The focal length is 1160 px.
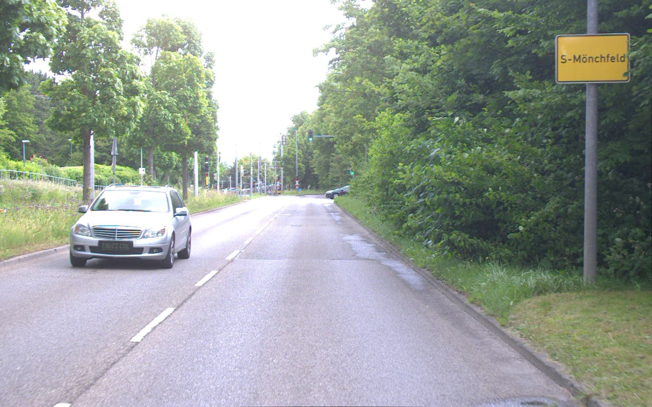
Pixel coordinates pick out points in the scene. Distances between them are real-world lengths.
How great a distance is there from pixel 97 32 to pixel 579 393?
91.6 ft

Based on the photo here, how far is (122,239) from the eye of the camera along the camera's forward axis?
2037 cm

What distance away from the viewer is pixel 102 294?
1555 centimetres

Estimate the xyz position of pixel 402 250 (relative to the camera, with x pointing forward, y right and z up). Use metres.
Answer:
(26.38, 1.78, -1.14)

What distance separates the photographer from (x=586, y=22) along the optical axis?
17.5m

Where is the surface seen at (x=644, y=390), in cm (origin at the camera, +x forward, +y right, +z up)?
(794, 219, -130)

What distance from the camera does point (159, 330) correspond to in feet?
39.2

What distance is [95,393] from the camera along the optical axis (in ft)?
27.8

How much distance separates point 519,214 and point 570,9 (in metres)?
2.97

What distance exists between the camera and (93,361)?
32.4ft

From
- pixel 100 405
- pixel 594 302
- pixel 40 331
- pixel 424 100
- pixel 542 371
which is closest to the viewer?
pixel 100 405

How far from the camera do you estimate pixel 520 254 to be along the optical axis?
1643 cm

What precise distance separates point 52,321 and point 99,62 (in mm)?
22975

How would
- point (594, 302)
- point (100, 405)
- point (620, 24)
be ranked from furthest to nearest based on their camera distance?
point (620, 24) > point (594, 302) > point (100, 405)

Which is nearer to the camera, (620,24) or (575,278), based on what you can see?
(575,278)

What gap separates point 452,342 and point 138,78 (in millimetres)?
25354

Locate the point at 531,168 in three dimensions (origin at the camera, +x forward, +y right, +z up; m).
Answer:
(18.88, 3.37, 0.51)

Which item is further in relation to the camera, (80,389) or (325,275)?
(325,275)

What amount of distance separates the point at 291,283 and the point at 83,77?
17946 millimetres

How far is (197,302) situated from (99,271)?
5178 millimetres

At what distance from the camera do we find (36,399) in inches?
320

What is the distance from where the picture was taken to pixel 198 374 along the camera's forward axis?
9268 millimetres

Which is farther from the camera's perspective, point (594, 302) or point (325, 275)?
point (325, 275)
